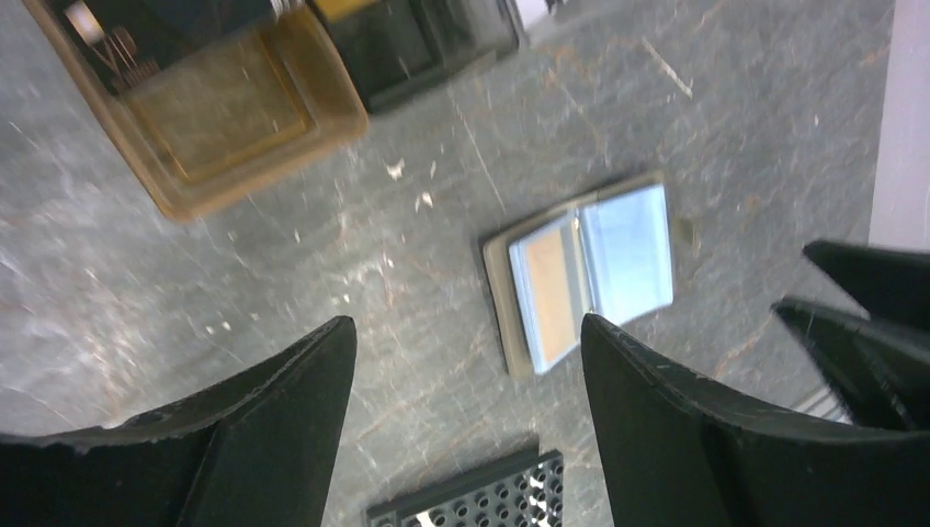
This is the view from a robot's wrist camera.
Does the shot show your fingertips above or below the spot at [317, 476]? Above
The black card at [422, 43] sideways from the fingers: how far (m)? Left: 0.024 metres
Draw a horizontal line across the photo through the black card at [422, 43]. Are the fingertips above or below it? Below
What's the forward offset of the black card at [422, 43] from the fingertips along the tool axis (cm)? 17.3 centimetres
